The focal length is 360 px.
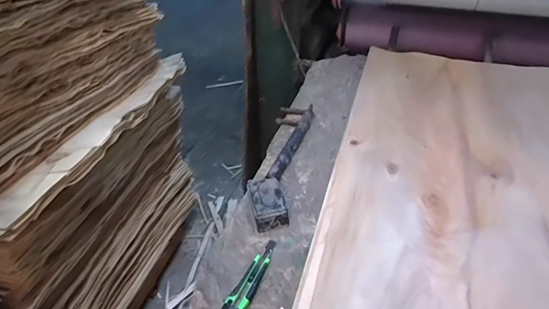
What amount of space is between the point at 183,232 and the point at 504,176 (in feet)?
4.36

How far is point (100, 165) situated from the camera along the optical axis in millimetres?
1004

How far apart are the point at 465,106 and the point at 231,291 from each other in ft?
2.82

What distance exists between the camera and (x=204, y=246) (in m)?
1.67

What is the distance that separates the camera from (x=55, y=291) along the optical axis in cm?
94.4

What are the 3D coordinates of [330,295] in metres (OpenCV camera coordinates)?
(0.102, 0.256, 0.663)

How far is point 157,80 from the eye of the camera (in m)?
1.25

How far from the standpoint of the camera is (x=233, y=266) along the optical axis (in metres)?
0.76

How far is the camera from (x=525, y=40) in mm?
1378

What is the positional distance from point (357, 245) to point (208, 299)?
0.32 meters

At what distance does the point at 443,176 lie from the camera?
876 millimetres

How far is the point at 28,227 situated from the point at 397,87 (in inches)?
41.15

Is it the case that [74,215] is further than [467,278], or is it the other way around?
[74,215]

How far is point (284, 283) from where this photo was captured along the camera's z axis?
72.4 cm

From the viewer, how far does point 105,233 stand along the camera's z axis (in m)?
1.14

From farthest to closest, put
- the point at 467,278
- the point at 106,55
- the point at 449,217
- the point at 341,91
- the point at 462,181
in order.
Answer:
the point at 341,91 → the point at 106,55 → the point at 462,181 → the point at 449,217 → the point at 467,278

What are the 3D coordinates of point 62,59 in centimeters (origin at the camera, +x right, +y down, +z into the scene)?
(-52.1, -23.3, 88.1)

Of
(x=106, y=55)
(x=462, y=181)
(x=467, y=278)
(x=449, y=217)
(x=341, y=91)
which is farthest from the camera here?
(x=341, y=91)

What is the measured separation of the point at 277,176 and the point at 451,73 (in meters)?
0.72

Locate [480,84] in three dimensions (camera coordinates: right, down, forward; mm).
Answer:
(649, -220, 1159)

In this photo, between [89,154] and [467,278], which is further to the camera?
[89,154]

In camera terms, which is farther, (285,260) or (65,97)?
(65,97)

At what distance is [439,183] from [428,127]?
23.1 cm
